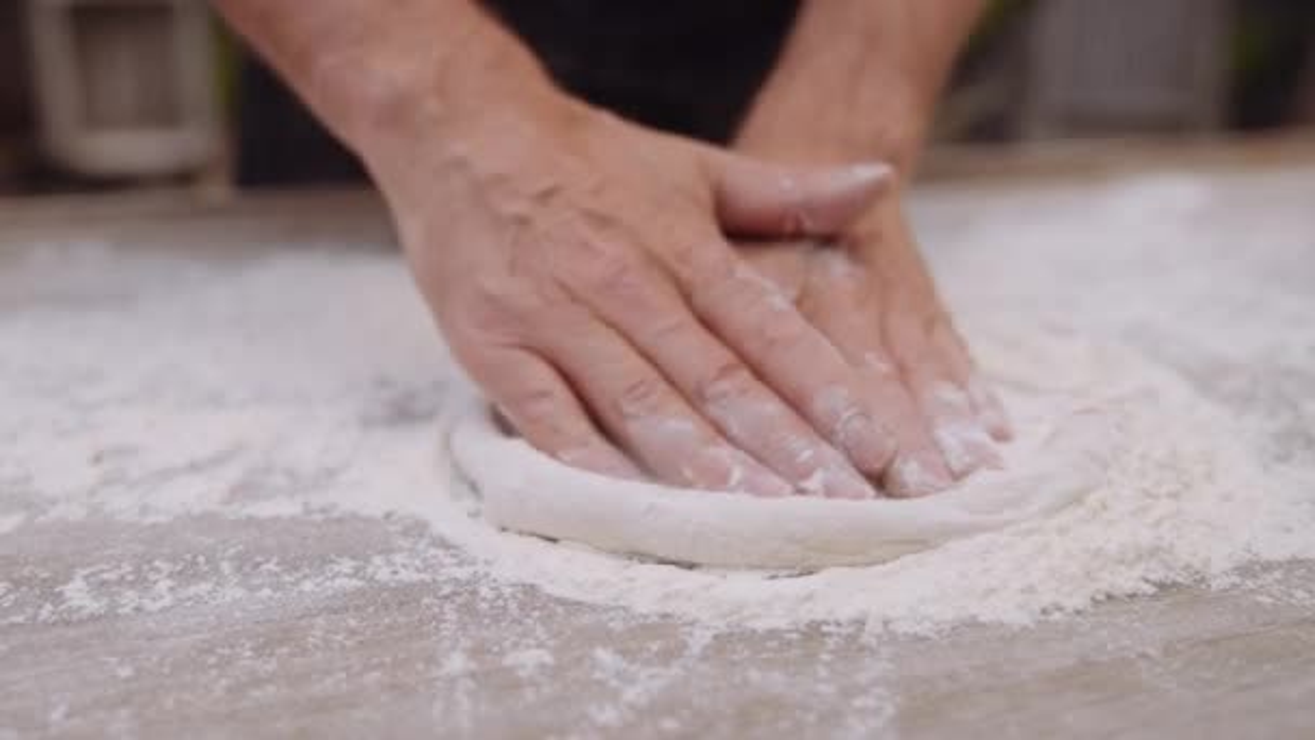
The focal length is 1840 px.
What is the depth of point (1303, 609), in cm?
48.7
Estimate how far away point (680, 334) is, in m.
0.558
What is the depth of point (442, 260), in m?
0.583
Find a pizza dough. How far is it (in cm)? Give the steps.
Location: (779, 524)
Opposite edges: (481, 511), (1104, 479)
Size in pixels = √((1104 − 481)² + (511 − 479)²) = 624 px
Real size ≈ 17.5 cm
Depth = focal length × real size ÷ size in pixels = 1840 × 17.5 ÷ 624 = 51.6 cm
